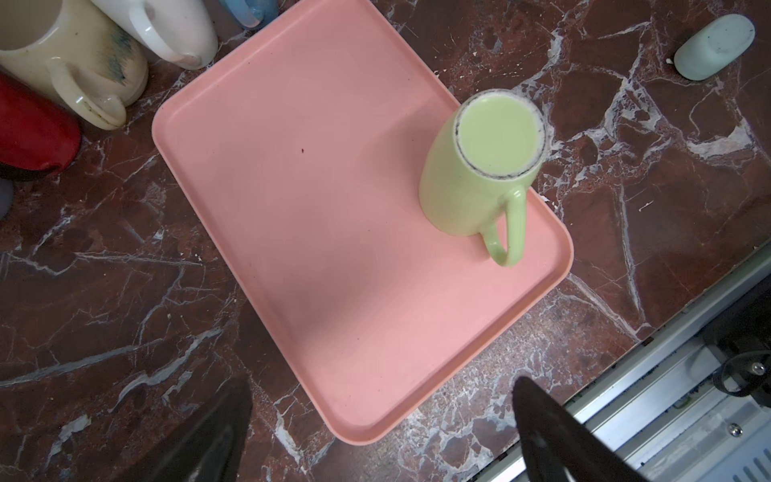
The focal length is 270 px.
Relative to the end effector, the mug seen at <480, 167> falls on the right.
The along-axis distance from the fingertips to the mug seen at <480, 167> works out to 10.3 cm.
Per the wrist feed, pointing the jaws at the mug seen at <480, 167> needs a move up.
